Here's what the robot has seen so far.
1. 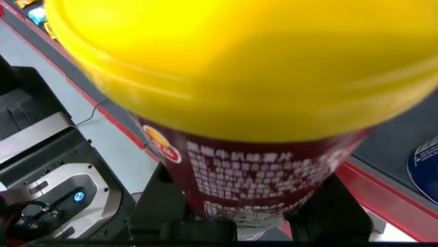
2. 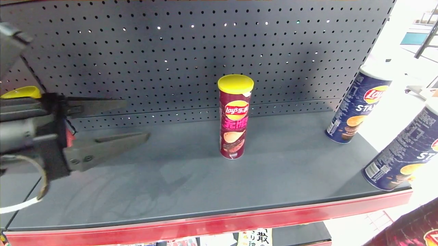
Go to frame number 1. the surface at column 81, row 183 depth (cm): 40.1
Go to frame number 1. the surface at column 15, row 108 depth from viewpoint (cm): 44.7
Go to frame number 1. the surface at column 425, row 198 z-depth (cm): 19.2
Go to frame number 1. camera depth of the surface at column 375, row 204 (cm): 22.1
